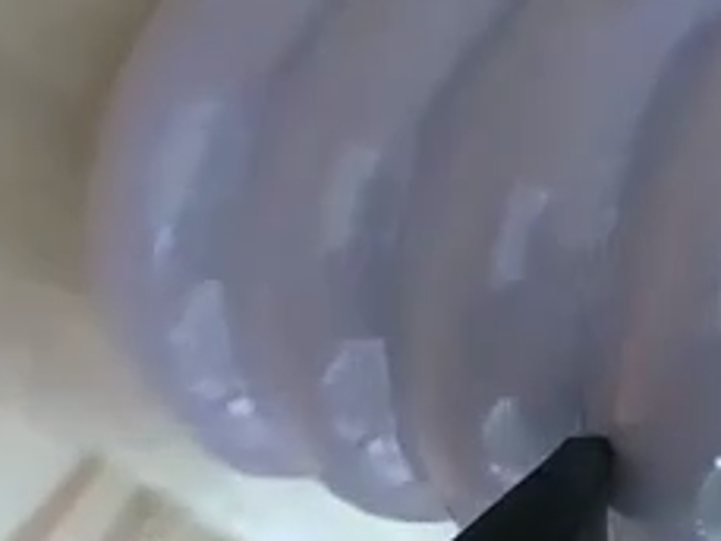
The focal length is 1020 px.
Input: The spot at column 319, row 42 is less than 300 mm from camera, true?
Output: Yes
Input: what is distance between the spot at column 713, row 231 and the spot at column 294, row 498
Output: Roughly 145 mm
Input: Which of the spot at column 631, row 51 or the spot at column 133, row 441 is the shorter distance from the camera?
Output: The spot at column 631, row 51
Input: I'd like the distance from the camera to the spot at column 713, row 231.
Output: Roughly 94 mm
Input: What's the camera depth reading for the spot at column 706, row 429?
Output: Roughly 94 mm
